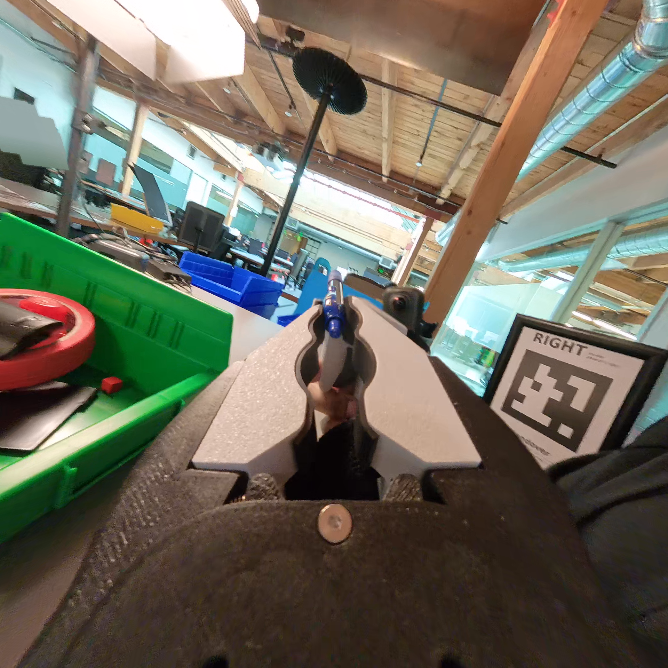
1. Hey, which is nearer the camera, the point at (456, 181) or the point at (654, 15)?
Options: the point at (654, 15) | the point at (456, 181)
the point at (654, 15)
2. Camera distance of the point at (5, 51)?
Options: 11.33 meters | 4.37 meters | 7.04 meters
4.37 meters
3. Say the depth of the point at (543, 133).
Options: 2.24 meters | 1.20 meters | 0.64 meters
2.24 meters
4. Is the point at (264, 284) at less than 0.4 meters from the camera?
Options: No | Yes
No
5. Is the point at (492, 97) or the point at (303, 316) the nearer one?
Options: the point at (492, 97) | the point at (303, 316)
the point at (303, 316)
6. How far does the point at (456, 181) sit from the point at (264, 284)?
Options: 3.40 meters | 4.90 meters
4.90 meters
